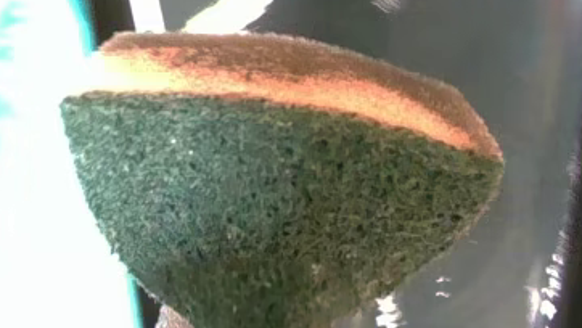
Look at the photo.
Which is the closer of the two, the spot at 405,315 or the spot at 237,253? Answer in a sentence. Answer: The spot at 237,253 is nearer.
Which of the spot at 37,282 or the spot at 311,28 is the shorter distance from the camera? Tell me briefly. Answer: The spot at 311,28.
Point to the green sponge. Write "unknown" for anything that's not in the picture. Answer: 278,190
